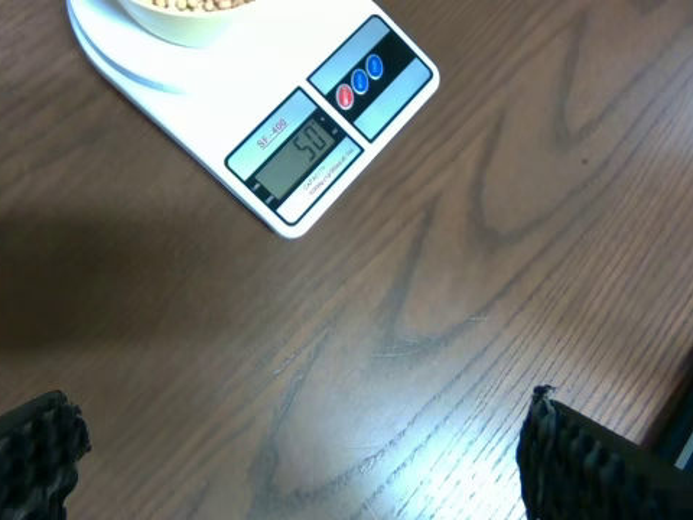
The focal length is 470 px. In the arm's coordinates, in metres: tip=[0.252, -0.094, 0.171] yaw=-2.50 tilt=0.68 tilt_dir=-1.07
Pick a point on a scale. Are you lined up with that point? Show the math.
Scale: at (283, 103)
Spot straight below the gripper: (268, 384)
Offset right in the image ≈ 0.003 m
Offset up in the image ≈ 0.163 m
Image right, in the arm's axes = (cos(yaw), sin(yaw)) = (cos(-2.50), sin(-2.50)) = (-0.801, -0.598)
Image up, in the arm's axes = (-sin(yaw), cos(yaw)) = (0.598, -0.801)
Move = offset right · image right + offset up · image up = 0.003 · (-0.801, -0.598) + 0.163 · (0.598, -0.801) = (0.095, -0.132) m
New position = tip + move = (0.252, -0.094) + (0.095, -0.132) = (0.347, -0.226) m
Length of the move = √(0.095² + (-0.132)²) = 0.163 m
Lined up (within 0.02 m)? 0.163 ≥ 0.02, so no
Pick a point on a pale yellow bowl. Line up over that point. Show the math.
Pale yellow bowl: at (188, 28)
Spot straight below the gripper: (268, 384)
Offset right in the image ≈ -0.048 m
Offset up in the image ≈ 0.177 m
Image right, in the arm's axes = (cos(yaw), sin(yaw)) = (cos(-2.50), sin(-2.50)) = (-0.801, -0.598)
Image up, in the arm's axes = (-sin(yaw), cos(yaw)) = (0.598, -0.801)
Move = offset right · image right + offset up · image up = -0.048 · (-0.801, -0.598) + 0.177 · (0.598, -0.801) = (0.144, -0.113) m
New position = tip + move = (0.252, -0.094) + (0.144, -0.113) = (0.396, -0.207) m
Length of the move = √(0.144² + (-0.113)²) = 0.183 m
Lined up before the move (within 0.02 m)? 0.183 ≥ 0.02, so no
